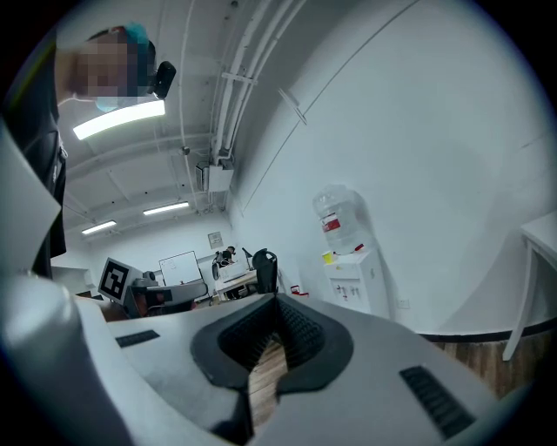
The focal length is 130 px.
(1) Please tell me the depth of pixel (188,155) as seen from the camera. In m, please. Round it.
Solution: 2.07
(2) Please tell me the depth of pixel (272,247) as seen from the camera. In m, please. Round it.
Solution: 2.22
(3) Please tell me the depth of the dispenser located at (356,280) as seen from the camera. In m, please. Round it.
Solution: 0.70
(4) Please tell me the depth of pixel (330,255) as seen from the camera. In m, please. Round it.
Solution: 0.86
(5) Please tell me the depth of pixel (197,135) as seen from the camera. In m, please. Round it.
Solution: 1.87
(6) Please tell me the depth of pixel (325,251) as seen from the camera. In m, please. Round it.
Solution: 1.26
